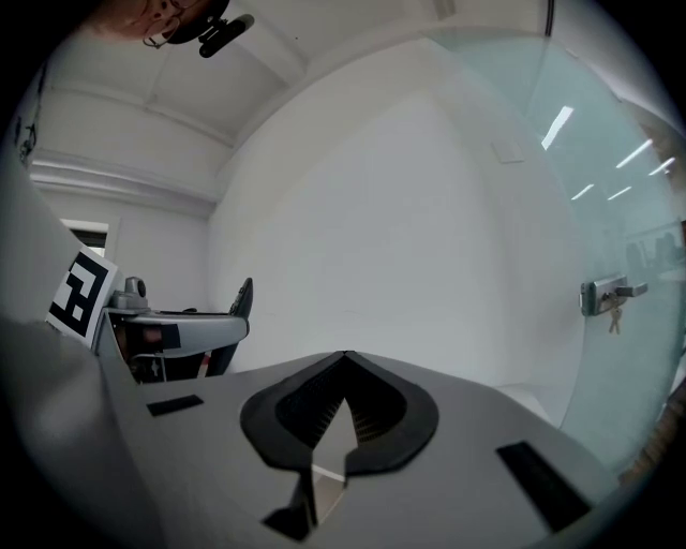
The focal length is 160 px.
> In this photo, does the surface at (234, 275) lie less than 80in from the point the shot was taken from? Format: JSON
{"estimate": true}
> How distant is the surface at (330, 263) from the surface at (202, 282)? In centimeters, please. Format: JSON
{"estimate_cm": 162.5}
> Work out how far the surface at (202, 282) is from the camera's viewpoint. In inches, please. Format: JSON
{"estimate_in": 53.2}
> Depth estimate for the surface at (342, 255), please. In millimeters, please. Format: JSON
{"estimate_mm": 563}
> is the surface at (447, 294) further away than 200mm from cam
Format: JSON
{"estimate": true}
